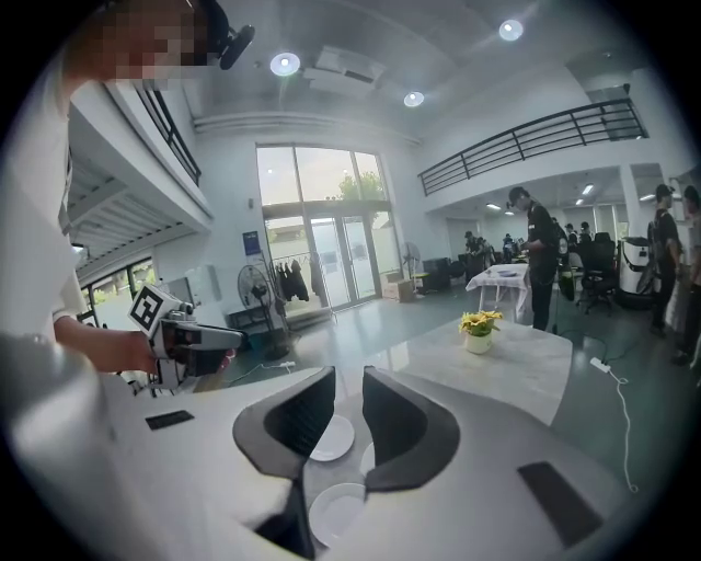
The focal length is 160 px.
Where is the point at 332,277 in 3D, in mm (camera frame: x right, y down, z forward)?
(-462, -118, 3965)

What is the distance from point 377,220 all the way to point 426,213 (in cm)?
192.1

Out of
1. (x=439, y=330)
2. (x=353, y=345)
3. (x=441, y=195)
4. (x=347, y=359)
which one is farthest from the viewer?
(x=441, y=195)

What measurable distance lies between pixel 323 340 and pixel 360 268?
2227 millimetres

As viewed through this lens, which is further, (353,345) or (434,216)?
(434,216)

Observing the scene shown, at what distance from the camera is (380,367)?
0.662 metres

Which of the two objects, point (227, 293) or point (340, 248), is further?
point (340, 248)

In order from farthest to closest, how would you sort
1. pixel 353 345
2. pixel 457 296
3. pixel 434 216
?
pixel 434 216
pixel 457 296
pixel 353 345

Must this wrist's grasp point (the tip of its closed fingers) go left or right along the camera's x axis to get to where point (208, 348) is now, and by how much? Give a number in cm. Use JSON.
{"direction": "left", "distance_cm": 20.5}

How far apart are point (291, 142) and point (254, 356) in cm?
470.5

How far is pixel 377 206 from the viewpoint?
4496mm

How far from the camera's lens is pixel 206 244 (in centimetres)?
243.7

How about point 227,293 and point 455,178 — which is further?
point 455,178

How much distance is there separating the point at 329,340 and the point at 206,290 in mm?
2255

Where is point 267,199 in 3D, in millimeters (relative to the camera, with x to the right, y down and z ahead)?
(-1824, -1807, 3135)

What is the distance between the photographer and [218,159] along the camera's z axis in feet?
7.780

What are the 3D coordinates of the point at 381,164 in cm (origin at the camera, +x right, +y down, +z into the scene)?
(94.0, -365.3, 440.6)

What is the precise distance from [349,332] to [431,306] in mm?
1862

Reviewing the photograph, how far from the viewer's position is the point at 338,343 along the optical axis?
2.538m

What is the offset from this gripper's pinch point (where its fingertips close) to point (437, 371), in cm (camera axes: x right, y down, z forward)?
(34.2, 29.5, 44.3)

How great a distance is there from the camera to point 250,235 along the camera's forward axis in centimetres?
283.0

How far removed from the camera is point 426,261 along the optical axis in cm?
457.5

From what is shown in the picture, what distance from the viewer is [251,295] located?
2782mm

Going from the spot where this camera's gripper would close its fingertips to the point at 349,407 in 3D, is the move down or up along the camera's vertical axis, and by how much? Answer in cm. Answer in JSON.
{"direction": "down", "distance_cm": 36.9}

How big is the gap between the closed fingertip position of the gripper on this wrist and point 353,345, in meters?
2.479

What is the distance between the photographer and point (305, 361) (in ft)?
7.045

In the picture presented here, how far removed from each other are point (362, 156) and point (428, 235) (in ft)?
10.688
